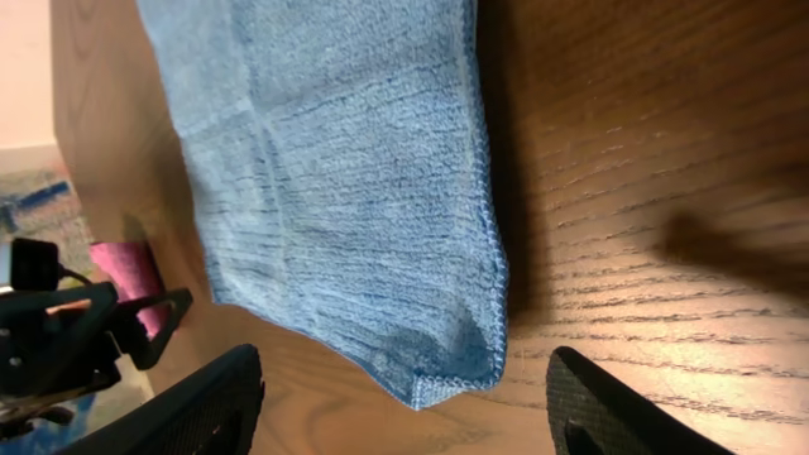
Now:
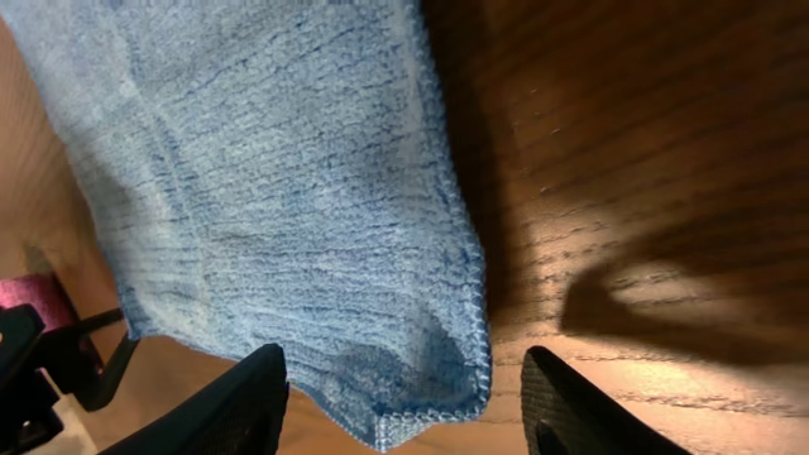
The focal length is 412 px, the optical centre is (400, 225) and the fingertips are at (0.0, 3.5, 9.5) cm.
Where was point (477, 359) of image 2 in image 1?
[496, 345]
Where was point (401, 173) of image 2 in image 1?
[454, 199]
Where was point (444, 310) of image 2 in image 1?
[475, 305]
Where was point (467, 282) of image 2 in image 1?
[494, 286]
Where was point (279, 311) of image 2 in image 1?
[344, 295]
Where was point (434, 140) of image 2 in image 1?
[480, 181]
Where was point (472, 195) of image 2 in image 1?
[503, 223]
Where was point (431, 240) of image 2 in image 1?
[472, 252]
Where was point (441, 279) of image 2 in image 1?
[476, 282]
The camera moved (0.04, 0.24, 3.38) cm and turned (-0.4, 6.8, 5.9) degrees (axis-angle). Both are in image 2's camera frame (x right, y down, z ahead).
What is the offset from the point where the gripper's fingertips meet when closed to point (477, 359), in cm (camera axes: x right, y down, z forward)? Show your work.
In image 1: (496, 345)
Lens distortion: small
Without the rotation = (496, 345) rotated by (0.4, -6.8, -5.9) degrees = (457, 332)
Disparity in y = 332 − 359 = -27 px
Pixels from centre = 332 − 225 = 107 px
Depth = (focal length × move down − pixels from centre × move ahead) / disparity = (412 × 0.24 − 107 × 3.38) / (-27) = (98.88 − 361.66) / (-27) = -262.78 / (-27) = 9.7 cm
Right of the camera = (x − centre x) × depth / focal length = (477 − 400) × 9.7 / 412 = 1.8 cm
Down from the camera = (y − centre y) × depth / focal length = (359 − 225) × 9.7 / 412 = 3.2 cm
From the fingertips = (right, down, depth) − fingertips = (1.8, 3.2, 9.7) − (0.0, 3.5, 9.5) = (1.8, -0.3, 0.2) cm
Between the fingers? yes
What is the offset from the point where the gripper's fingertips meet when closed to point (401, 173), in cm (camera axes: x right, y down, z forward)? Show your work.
In image 1: (454, 199)
Lens distortion: small
Without the rotation = (454, 199) rotated by (0.4, -6.8, -5.9) degrees = (402, 193)
Disparity in y = 193 − 173 = 20 px
Pixels from centre = 193 − 225 = -32 px
Depth = (focal length × move down − pixels from centre × move ahead) / disparity = (412 × 0.24 − (-32) × 3.38) / 20 = (98.88 − (-108.16)) / 20 = 207.04 / 20 = 10.4 cm
Right of the camera = (x − centre x) × depth / focal length = (401 − 400) × 10.4 / 412 = 0.0 cm
Down from the camera = (y − centre y) × depth / focal length = (173 − 225) × 10.4 / 412 = -1.3 cm
From the fingertips = (right, down, depth) − fingertips = (0.0, -1.3, 10.4) − (0.0, 3.5, 9.5) = (0.0, -4.8, 0.9) cm
Between the fingers? no
